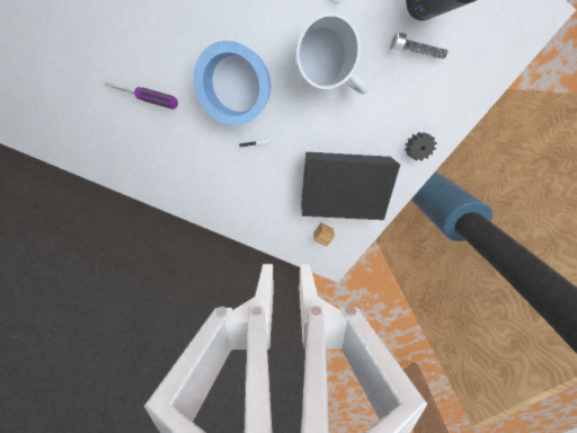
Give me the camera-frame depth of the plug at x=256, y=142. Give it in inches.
16 in
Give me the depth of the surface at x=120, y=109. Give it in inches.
15 in
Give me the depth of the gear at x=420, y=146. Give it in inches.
16 in
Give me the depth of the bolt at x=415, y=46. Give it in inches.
13 in
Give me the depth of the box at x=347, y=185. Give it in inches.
16 in
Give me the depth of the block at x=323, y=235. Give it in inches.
19 in
